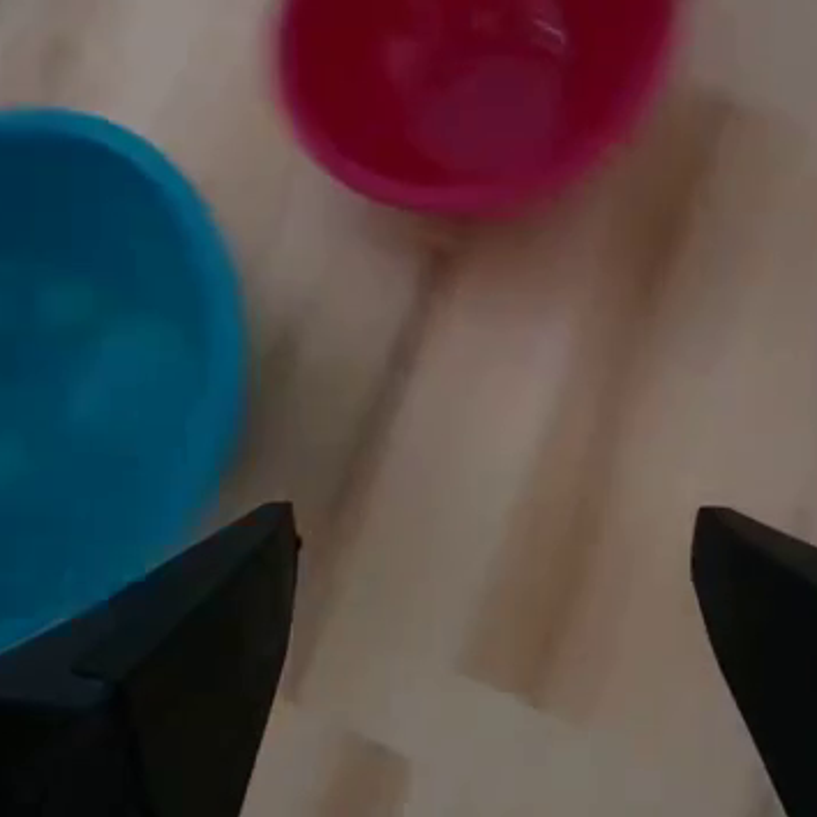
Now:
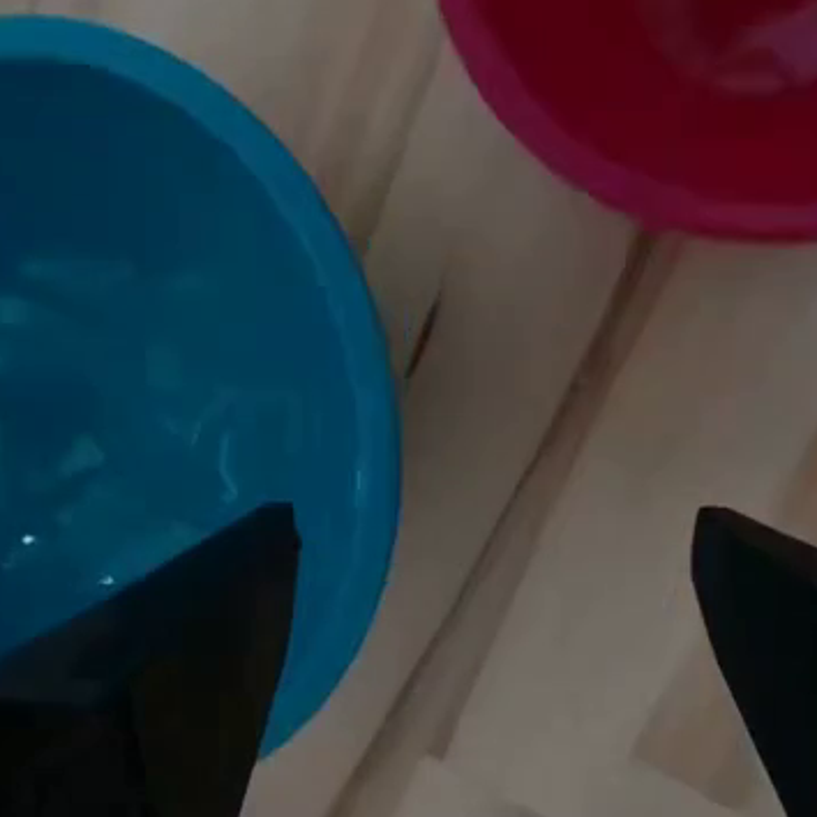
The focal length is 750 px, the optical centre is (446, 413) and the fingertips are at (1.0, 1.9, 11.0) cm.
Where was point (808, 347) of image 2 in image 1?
[541, 343]
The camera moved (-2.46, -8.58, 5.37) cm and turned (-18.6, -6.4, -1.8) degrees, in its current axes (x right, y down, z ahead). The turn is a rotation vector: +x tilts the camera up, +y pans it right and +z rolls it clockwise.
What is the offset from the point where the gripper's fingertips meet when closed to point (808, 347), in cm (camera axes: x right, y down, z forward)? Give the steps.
Match in image 1: (541, 343)
Lens distortion: small
Corrected for the turn = (541, 343) rotated by (18.6, 6.4, 1.8) degrees = (648, 80)
Disparity in y = 80 − 347 = -267 px
Pixels from centre = 80 − 413 = -333 px
Depth = (focal length × move down − pixels from centre × move ahead) ÷ disparity = (750 × (-8.58) − (-333) × 5.37) ÷ (-267) = (-6435 − (-1788.21)) ÷ (-267) = -4646.79 ÷ (-267) = 17.4 cm
Right of the camera = (x − centre x) × depth ÷ focal length = (808 − 446) × 17.4 ÷ 750 = 8.4 cm
Down from the camera = (y − centre y) × depth ÷ focal length = (347 − 413) × 17.4 ÷ 750 = -1.5 cm
Offset = (right, down, depth) − fingertips = (8.4, -1.5, 17.4) − (1.0, 1.9, 11.0) = (7.4, -3.4, 6.4) cm
If I closed now, would that point be between the fingertips? no
